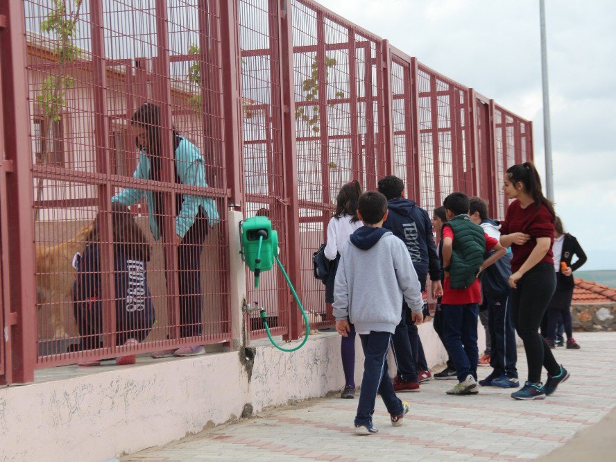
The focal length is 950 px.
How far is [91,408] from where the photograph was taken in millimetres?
5419

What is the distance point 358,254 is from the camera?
6.47m

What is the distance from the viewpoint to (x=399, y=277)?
6.43 meters

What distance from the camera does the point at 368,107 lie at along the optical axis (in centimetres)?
1029

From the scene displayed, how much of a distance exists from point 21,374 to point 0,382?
118mm

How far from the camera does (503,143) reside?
652 inches

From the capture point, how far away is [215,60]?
7.42 m

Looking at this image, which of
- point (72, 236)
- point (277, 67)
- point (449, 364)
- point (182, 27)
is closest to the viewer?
point (72, 236)

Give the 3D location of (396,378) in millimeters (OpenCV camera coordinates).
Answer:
(804, 1340, 8645)

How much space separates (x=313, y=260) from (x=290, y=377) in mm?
1251

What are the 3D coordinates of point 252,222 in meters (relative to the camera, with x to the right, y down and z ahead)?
(-0.43, -0.07, 7.32)

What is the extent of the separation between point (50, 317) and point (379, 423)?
8.59 ft

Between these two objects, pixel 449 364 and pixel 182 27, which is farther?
pixel 449 364

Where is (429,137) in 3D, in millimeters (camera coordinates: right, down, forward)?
(1585, -1222, 12463)

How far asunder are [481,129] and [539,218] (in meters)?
8.04

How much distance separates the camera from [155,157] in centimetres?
646

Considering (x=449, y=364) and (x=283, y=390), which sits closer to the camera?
(x=283, y=390)

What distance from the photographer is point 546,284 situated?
7.62 metres

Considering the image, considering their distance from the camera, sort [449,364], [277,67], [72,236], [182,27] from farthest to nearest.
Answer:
[449,364]
[277,67]
[182,27]
[72,236]

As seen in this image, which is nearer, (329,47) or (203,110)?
(203,110)

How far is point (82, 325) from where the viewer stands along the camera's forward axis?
563 centimetres

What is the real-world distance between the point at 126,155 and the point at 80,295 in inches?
40.4

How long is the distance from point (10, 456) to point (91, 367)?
1.87 meters
